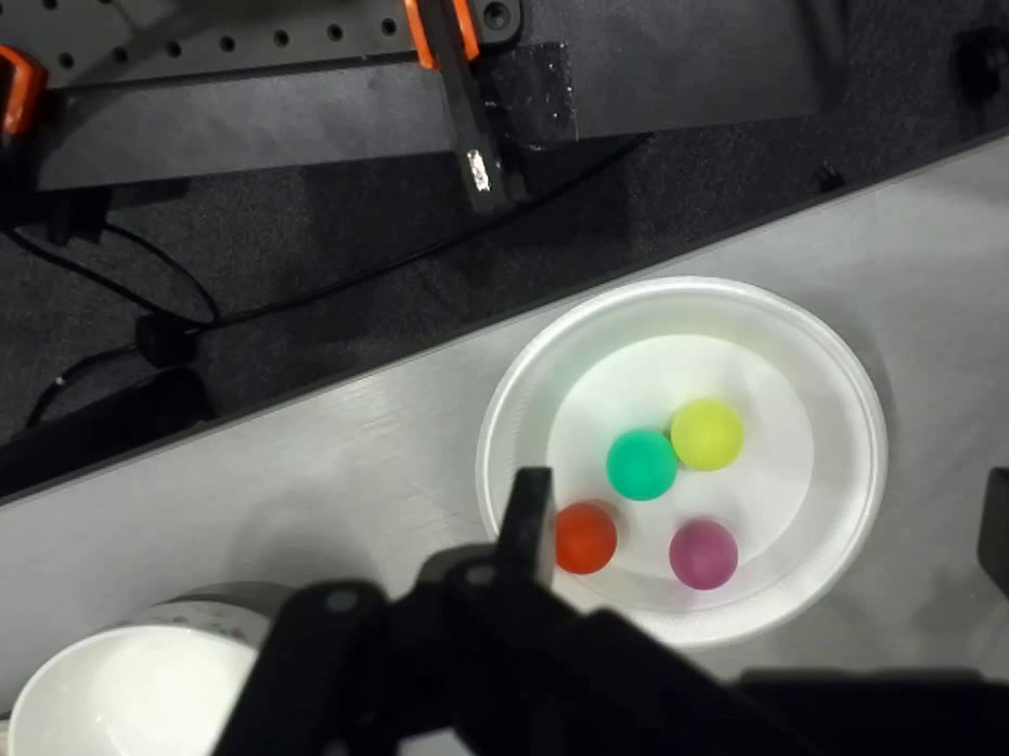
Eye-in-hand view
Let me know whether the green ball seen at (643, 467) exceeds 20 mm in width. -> Yes.
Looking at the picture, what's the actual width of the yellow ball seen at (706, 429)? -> Roughly 39 mm.
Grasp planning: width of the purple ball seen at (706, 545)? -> Roughly 38 mm.
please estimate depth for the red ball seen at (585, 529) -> Roughly 440 mm.
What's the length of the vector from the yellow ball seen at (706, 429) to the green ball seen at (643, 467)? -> Roughly 40 mm.
